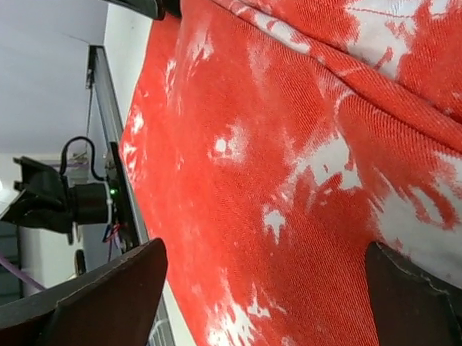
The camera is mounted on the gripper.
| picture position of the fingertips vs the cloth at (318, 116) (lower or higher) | Lower. |
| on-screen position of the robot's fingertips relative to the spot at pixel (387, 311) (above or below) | Above. |
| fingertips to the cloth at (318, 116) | 0.059 metres. |
